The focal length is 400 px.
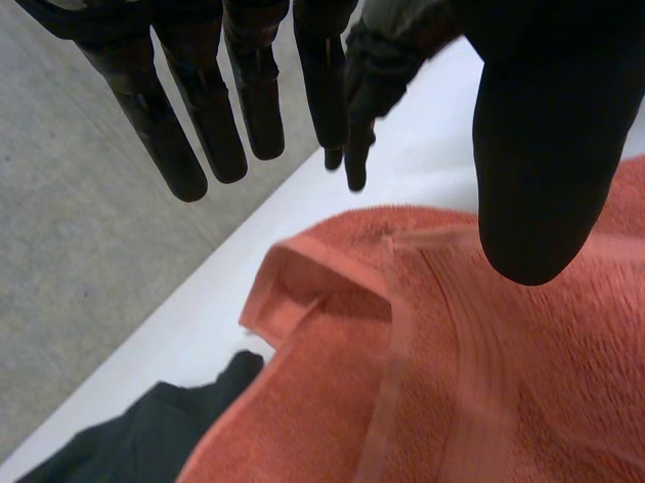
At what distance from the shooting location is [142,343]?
61.1 cm

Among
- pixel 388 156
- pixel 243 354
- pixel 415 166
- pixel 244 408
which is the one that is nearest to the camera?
pixel 244 408

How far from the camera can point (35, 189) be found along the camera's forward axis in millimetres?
602

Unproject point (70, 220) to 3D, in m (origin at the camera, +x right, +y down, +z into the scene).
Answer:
(-0.398, -0.033, 0.629)

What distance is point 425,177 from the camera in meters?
0.46

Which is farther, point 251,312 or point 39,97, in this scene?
point 39,97

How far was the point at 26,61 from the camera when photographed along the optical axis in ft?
1.94

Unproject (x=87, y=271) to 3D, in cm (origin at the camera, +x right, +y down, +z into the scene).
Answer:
(-38.0, 4.9, 64.4)

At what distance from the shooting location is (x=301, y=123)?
855mm

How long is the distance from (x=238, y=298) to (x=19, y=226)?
36.6cm

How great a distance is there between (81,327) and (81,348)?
3.4cm

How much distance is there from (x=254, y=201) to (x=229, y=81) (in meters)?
0.23

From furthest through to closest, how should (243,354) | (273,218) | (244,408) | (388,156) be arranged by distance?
1. (273,218)
2. (388,156)
3. (243,354)
4. (244,408)

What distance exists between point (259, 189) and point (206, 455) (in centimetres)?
59.6

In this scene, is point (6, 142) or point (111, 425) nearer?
point (111, 425)

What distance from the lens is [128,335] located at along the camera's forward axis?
68.0 cm

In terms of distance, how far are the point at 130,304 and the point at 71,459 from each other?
30.2 centimetres

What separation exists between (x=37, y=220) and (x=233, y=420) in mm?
515

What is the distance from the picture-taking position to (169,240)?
0.71 m

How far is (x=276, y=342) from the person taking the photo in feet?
1.24

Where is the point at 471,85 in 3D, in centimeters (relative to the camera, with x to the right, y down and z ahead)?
(21.8, -22.9, 58.8)

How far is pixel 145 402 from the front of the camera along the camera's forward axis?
0.36 m

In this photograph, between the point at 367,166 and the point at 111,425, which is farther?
the point at 367,166
